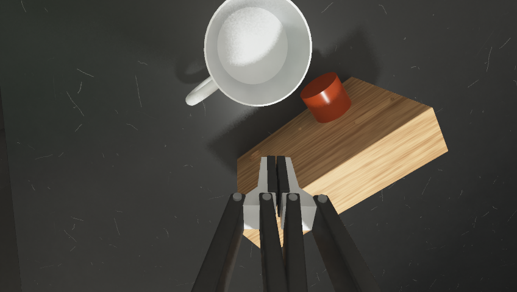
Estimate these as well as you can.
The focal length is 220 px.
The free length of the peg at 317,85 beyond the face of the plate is 3.5 centimeters.
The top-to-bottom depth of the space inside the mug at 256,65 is 7.1 centimeters.
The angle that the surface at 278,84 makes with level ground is 87°.
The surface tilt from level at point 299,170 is 90°.
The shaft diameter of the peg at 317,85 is 4.2 centimeters.
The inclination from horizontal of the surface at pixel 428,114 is 0°.
